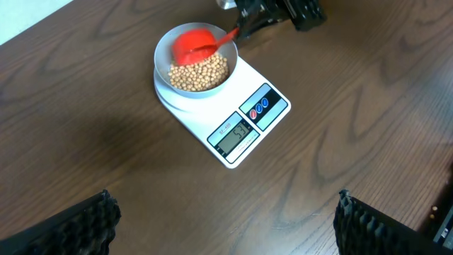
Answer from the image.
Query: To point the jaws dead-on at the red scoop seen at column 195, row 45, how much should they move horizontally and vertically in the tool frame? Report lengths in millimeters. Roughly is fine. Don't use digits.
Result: left forty-three millimetres / up thirty-six millimetres
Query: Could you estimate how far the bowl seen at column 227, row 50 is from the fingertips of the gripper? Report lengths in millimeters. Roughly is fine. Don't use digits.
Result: three hundred one millimetres
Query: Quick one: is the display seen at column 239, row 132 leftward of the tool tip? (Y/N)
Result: N
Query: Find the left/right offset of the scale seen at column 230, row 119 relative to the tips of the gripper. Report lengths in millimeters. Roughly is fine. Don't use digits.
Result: right three millimetres
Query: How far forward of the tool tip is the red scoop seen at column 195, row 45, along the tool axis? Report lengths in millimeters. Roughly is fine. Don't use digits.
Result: two hundred forty-four millimetres
